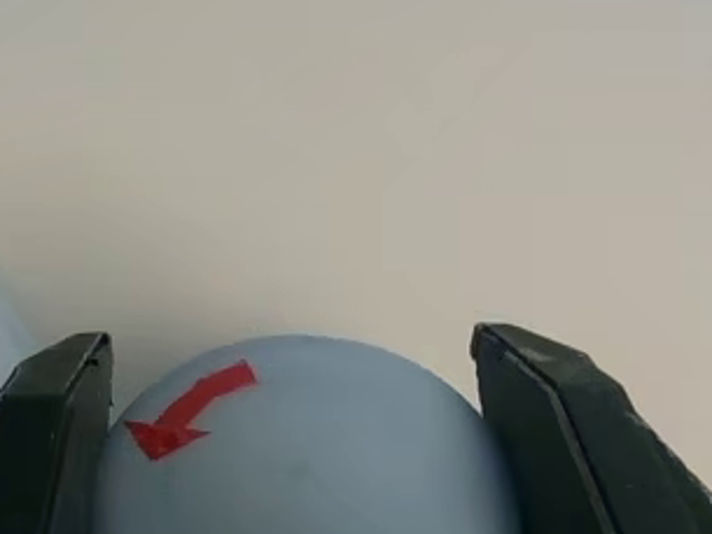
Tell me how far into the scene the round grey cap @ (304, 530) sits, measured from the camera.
10.0 cm.
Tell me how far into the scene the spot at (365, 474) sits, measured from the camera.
10.5 cm.
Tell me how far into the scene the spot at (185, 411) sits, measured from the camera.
11.2 cm.
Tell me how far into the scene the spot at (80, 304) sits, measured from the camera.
20.6 cm.
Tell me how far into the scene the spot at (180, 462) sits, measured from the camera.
10.6 cm.
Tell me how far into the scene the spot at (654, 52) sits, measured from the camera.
27.8 cm.
